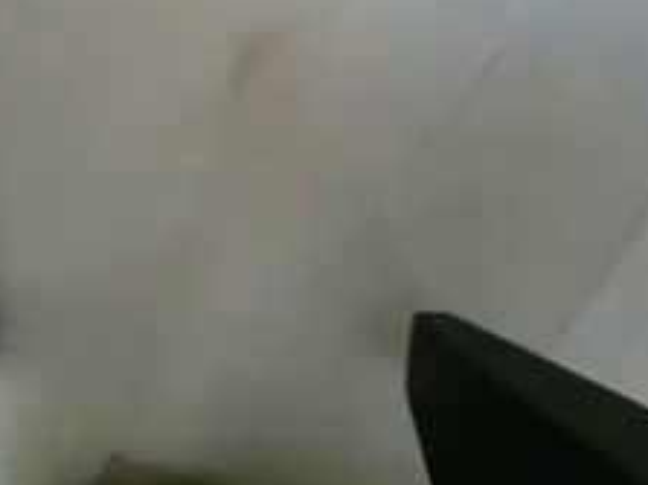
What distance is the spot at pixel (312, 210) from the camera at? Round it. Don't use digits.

Eleven centimetres

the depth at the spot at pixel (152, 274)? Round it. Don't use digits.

Eleven centimetres

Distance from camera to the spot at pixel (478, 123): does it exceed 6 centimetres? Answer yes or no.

Yes

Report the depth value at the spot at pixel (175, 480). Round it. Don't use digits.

Twelve centimetres

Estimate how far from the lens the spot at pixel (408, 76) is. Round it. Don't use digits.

Ten centimetres

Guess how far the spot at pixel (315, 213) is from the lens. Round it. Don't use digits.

Eleven centimetres

